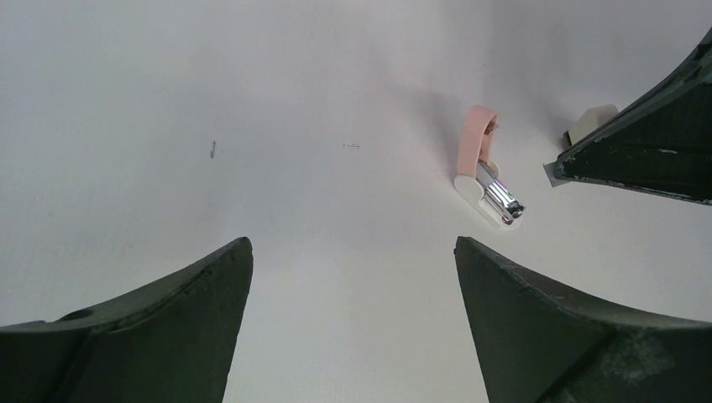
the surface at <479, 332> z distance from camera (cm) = 12.2
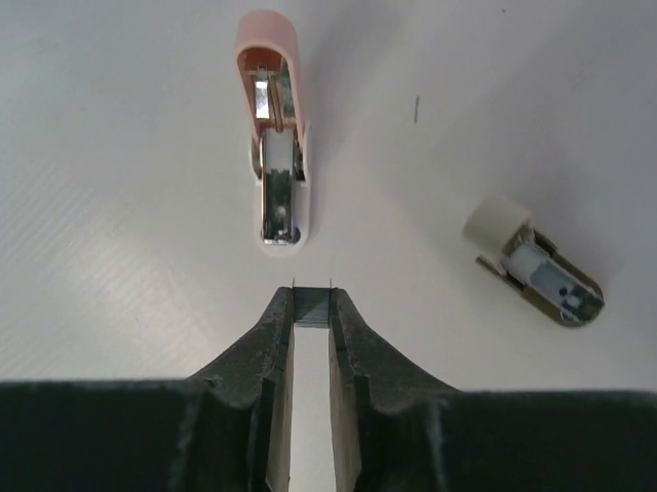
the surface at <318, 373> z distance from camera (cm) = 23.5
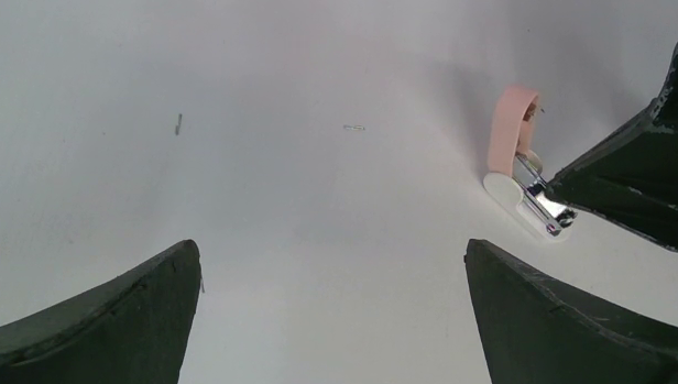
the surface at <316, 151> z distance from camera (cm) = 27.8
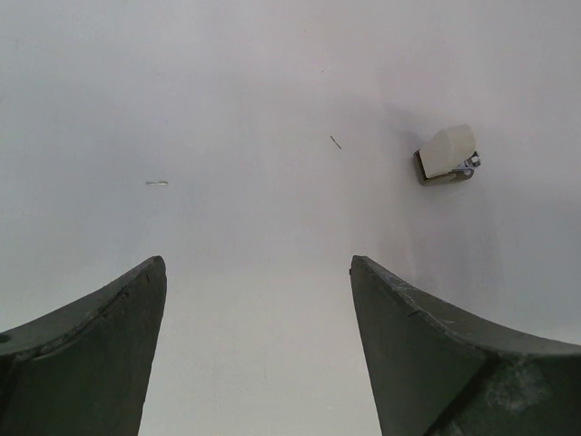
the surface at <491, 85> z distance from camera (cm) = 40.0
